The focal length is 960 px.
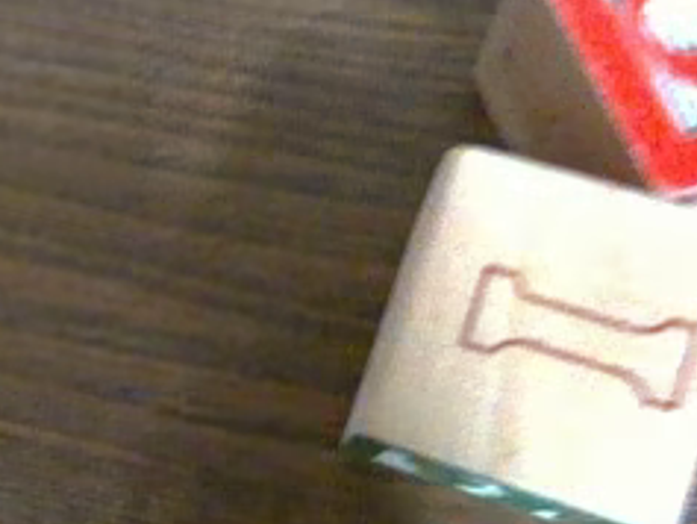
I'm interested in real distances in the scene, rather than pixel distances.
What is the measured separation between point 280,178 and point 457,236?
40mm

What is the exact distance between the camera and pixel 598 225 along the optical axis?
100 millimetres

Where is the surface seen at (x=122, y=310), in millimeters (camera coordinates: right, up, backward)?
(-31, -6, -127)

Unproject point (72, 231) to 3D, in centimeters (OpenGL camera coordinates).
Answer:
(-3.8, 0.5, -12.9)

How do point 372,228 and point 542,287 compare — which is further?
point 372,228

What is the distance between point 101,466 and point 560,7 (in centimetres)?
7.6

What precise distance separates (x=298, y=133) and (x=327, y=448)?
0.140ft

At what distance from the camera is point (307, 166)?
133 millimetres

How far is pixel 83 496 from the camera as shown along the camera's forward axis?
0.12 m

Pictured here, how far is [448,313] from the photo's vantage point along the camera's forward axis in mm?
97

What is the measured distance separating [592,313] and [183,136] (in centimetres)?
6.1

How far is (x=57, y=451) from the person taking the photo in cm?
12.2

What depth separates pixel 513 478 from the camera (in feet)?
0.31

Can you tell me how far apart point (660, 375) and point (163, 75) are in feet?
0.25

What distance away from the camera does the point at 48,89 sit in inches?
5.28

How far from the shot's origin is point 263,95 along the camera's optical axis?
13.5cm

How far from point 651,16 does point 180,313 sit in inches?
2.50

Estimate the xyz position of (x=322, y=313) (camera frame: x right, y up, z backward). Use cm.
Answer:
(-0.4, -0.7, -12.8)

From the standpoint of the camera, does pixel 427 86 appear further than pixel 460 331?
Yes

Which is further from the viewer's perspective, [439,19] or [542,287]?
[439,19]

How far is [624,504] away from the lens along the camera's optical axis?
0.09 meters
